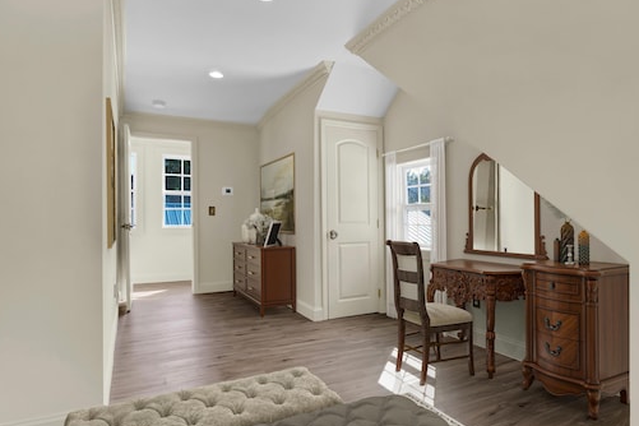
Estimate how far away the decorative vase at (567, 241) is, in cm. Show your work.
Endpoints: (567, 220), (566, 264)
True size ≈ 29.5 cm
Size in pixels = √((567 − 566)² + (264 − 220)²) = 44 px
Focal length ≈ 440 px
Distance = focal length × true size / size in pixels = 440 × 29.5 / 44 = 295.0 cm
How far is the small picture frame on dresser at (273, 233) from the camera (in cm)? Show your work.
Endpoints: (272, 221), (272, 245)
True size ≈ 31.1 cm
Size in pixels = 245 − 221 = 24 px
Distance = focal length × true size / size in pixels = 440 × 31.1 / 24 = 570.2 cm
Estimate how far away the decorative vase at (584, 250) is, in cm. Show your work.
Endpoints: (584, 229), (584, 266)
True size ≈ 22.8 cm
Size in pixels = 266 − 229 = 37 px
Distance = focal length × true size / size in pixels = 440 × 22.8 / 37 = 271.1 cm
